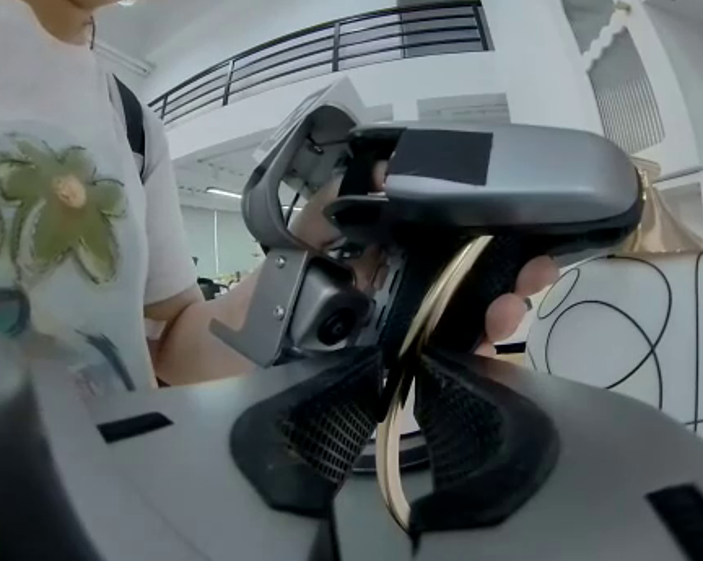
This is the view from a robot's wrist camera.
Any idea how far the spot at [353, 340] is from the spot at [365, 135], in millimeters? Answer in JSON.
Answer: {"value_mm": 102}
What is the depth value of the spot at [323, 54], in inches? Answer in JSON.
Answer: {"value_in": 76.5}
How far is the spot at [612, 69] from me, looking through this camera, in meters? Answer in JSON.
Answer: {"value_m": 0.193}
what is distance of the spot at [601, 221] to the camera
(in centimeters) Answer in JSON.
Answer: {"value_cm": 5.6}
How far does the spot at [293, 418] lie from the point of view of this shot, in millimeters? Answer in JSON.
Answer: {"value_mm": 55}
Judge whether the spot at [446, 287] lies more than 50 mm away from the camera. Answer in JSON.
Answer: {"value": true}
